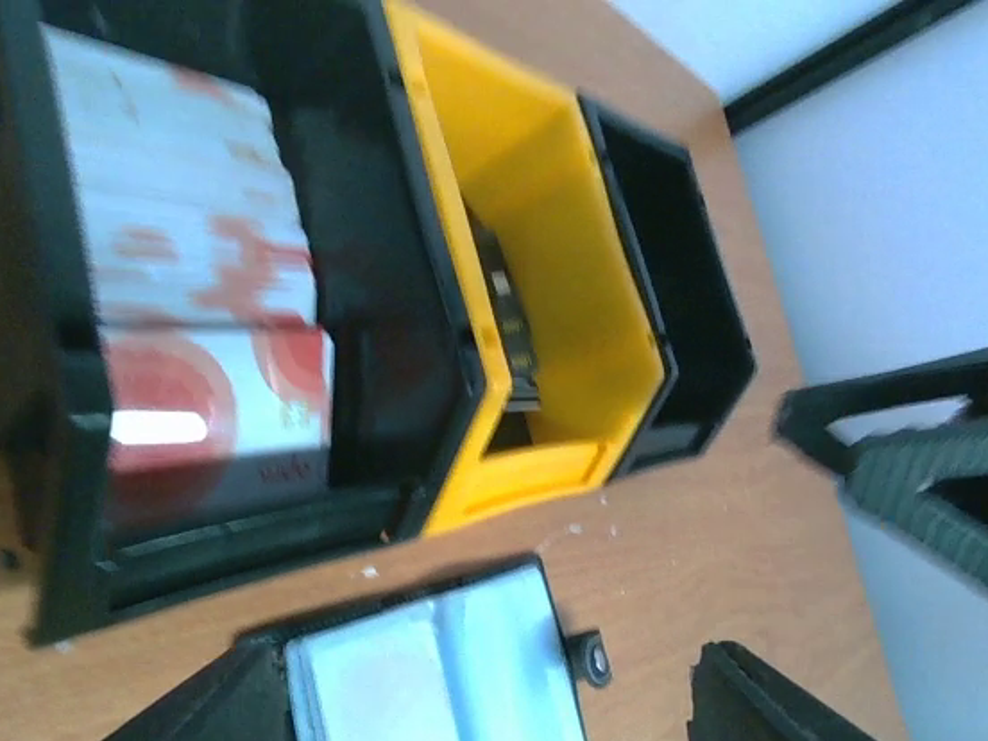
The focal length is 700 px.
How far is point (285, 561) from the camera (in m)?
0.20
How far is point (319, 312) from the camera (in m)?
0.25
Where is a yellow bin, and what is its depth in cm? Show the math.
Pixel: (505, 142)
Edges: (515, 63), (547, 498)
Apparent span = √((547 - 515)² + (498 - 63)²) = 436 px
True span ≈ 18.3 cm
Distance from the camera = focal length × true span / apparent span = 700 × 18.3 / 436 = 29.4 cm
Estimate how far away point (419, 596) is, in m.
0.27
